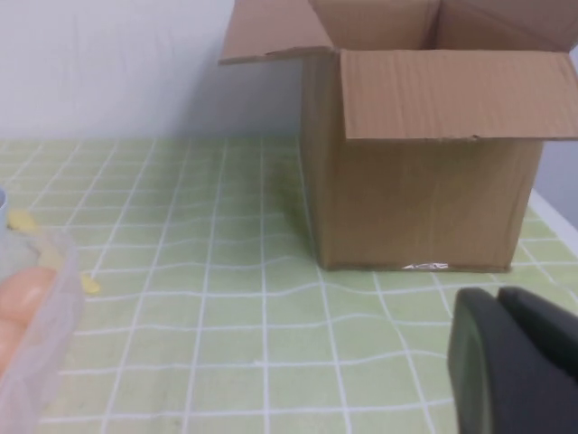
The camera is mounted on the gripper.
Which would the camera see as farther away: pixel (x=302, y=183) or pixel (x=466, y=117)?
pixel (x=302, y=183)
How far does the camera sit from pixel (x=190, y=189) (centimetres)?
60.5
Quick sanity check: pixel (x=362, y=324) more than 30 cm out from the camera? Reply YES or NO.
YES
